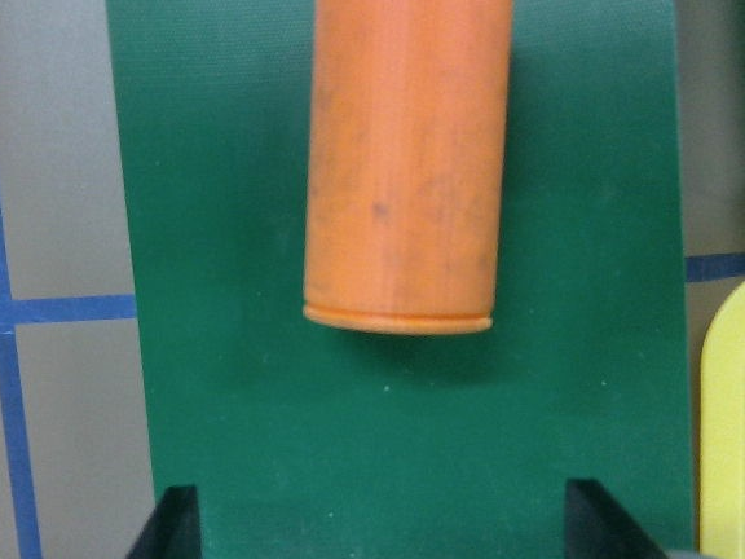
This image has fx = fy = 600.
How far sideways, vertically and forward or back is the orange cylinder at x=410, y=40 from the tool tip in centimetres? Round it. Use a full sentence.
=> The move that takes the tool tip to the orange cylinder, in its own frame, is 0 centimetres right, 11 centimetres up and 2 centimetres back.
